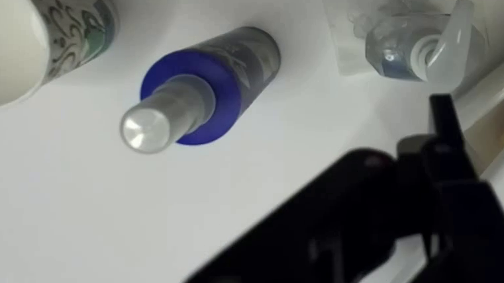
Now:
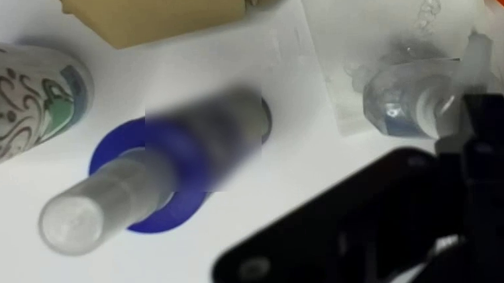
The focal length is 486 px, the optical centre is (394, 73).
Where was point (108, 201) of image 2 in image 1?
[171, 113]
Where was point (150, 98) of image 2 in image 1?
[172, 33]
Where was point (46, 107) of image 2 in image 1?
[86, 35]
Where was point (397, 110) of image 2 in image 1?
[394, 55]
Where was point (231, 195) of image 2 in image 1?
[241, 122]
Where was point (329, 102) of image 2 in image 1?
[332, 46]
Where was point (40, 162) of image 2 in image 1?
[69, 85]
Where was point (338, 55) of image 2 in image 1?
[342, 3]
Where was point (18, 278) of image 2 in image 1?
[51, 185]
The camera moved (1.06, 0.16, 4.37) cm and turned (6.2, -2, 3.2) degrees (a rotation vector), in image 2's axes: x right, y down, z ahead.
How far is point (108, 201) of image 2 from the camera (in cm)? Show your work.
Same point in image 1: (171, 113)
Lens distortion: small
Without the rotation = (171, 113) rotated by (-6.2, 2, -3.2) degrees = (192, 178)
Shift in x = 192 - 108 = 84 px
Pixels from centre = 192 - 394 = -202 px
Depth = (focal length * move right - pixels from centre * move ahead) / shift = (486 * 1.06 - (-202) * 4.37) / 84 = (515.16 - (-882.74)) / 84 = 1397.9 / 84 = 16.6 cm
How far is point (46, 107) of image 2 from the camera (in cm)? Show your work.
Same point in image 1: (86, 35)
Lens distortion: small
Without the rotation = (86, 35) rotated by (-6.2, 2, -3.2) degrees = (109, 104)
Shift in x = 109 - 46 = 63 px
Pixels from centre = 109 - 394 = -285 px
Depth = (focal length * move right - pixels from centre * move ahead) / shift = (486 * 1.06 - (-285) * 4.37) / 63 = (515.16 - (-1245.45)) / 63 = 1760.61 / 63 = 27.9 cm
